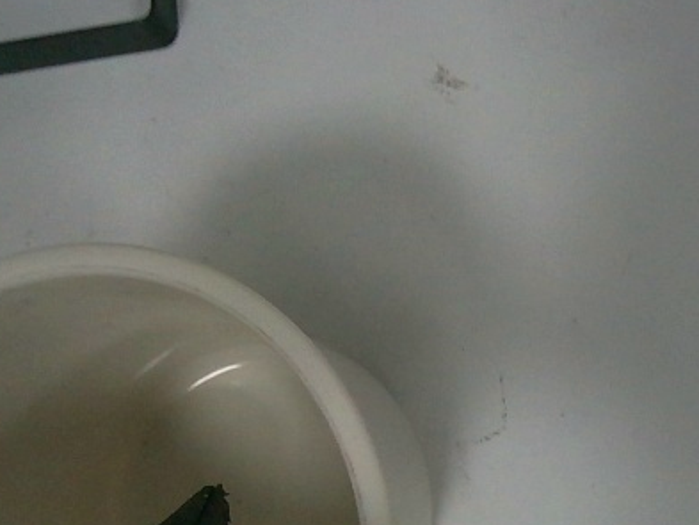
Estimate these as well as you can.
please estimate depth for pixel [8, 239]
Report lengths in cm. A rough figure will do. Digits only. 22
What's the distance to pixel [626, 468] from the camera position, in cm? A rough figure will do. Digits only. 17
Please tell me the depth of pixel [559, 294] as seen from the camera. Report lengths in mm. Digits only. 179
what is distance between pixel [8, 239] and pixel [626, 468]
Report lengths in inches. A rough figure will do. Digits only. 7
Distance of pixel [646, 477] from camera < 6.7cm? No
